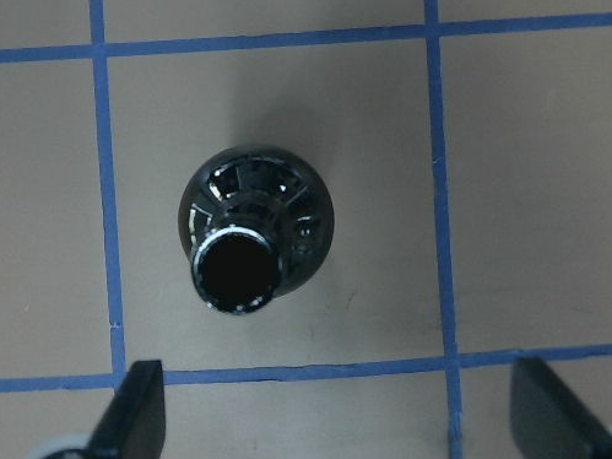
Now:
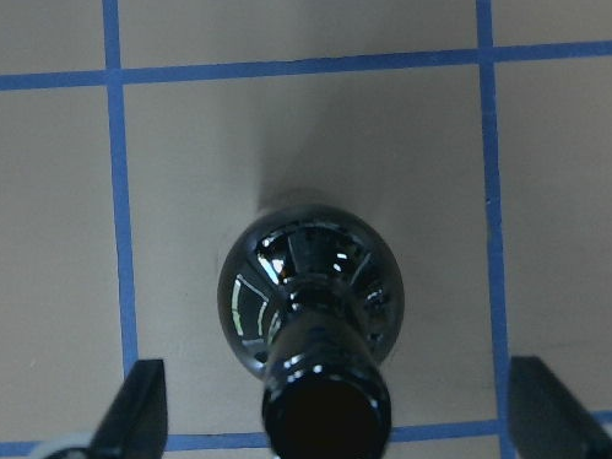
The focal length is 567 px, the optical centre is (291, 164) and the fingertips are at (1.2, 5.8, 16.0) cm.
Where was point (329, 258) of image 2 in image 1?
[270, 184]
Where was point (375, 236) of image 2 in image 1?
[316, 175]
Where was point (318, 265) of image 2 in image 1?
[259, 186]
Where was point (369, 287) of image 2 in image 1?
[303, 212]
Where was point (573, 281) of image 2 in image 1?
[511, 232]
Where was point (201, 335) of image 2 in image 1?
[178, 282]
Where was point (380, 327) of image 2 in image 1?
[309, 245]
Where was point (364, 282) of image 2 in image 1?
[299, 208]
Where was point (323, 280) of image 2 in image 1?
[262, 195]
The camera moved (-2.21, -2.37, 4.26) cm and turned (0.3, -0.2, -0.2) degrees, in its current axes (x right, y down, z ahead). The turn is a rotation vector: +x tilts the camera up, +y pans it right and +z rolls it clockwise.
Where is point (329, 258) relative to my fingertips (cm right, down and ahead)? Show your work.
In image 1: (270, 184)
Lens distortion: small
Corrected for the turn = (270, 184) rotated by (-0.3, 0.2, 0.2) degrees = (272, 187)
Parallax in y = 187 - 258 = -71 px
Pixels from centre = 187 - 164 = 23 px
Depth = (focal length · move down - pixels from centre · move ahead) / parallax = (567 · (-2.37) - 23 · 4.26) / (-71) = (-1343.79 - 97.98) / (-71) = -1441.77 / (-71) = 20.3 cm
Right of the camera = (x - centre x) · depth / focal length = (329 - 291) · 20.3 / 567 = 1.4 cm
Down from the camera = (y - centre y) · depth / focal length = (258 - 164) · 20.3 / 567 = 3.4 cm
From the fingertips = (right, down, depth) - fingertips = (1.4, 3.4, 20.3) - (1.2, 5.8, 16.0) = (0.2, -2.4, 4.3) cm
Would closing now pinch that exact spot? no
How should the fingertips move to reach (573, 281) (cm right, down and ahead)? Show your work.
In image 1: (511, 232)
Lens distortion: small
Corrected for the turn = (511, 232) rotated by (-0.3, 0.2, 0.2) degrees = (513, 236)
Parallax in x = 513 - 573 = -60 px
Pixels from centre = 513 - 291 = 222 px
Depth = (focal length · move right - pixels from centre · move ahead) / parallax = (567 · (-2.21) - 222 · 4.26) / (-60) = (-1253.07 - 945.72) / (-60) = -2198.79 / (-60) = 36.6 cm
Right of the camera = (x - centre x) · depth / focal length = (573 - 291) · 36.6 / 567 = 18.2 cm
Down from the camera = (y - centre y) · depth / focal length = (281 - 164) · 36.6 / 567 = 7.6 cm
From the fingertips = (right, down, depth) - fingertips = (18.2, 7.6, 36.6) - (1.2, 5.8, 16.0) = (17.0, 1.8, 20.6) cm
Would closing now pinch that exact spot? no
